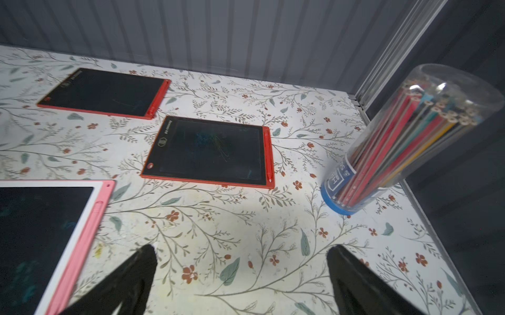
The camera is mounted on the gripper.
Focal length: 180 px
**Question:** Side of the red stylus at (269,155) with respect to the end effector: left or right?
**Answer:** Right

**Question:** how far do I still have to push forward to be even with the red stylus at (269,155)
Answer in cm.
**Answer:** 24.8 cm

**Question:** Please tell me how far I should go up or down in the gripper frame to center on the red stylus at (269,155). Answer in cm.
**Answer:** 6.8 cm down

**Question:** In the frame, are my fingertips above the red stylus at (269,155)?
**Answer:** No

